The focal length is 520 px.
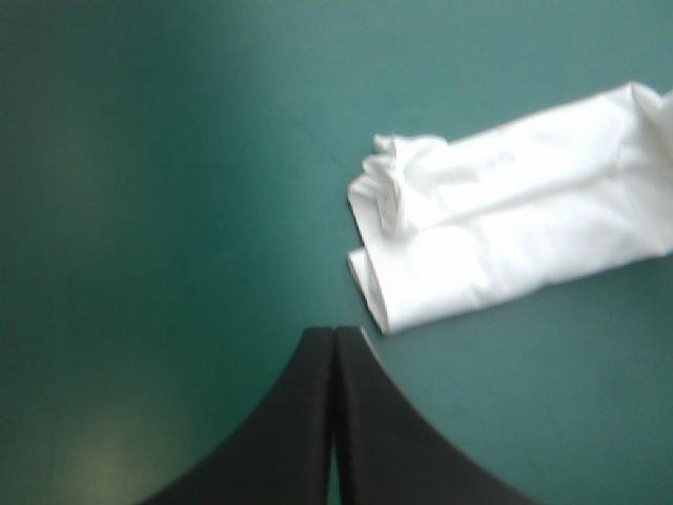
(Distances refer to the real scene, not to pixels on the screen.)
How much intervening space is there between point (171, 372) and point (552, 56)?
38.7cm

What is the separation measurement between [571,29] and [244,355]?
0.373m

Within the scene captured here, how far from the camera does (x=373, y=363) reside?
9.7 cm

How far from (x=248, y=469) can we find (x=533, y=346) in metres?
0.342

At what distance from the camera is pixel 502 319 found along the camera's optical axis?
37.2cm

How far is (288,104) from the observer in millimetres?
425

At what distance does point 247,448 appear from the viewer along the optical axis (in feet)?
0.232

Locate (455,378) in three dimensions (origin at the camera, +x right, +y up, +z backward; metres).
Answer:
(0.085, -0.105, -0.362)

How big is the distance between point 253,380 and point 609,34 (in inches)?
15.66

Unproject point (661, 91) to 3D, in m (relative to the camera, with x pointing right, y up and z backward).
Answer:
(0.264, 0.109, -0.421)

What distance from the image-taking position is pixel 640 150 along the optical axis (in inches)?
15.92

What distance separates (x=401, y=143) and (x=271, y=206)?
0.359 feet

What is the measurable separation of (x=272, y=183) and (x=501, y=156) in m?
0.178

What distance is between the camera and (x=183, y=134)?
0.418 m

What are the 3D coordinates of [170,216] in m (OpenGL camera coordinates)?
(-0.123, 0.008, -0.399)

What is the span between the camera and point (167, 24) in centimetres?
44.6

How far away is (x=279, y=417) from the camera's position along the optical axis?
0.260ft

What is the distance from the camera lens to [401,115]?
16.53 inches
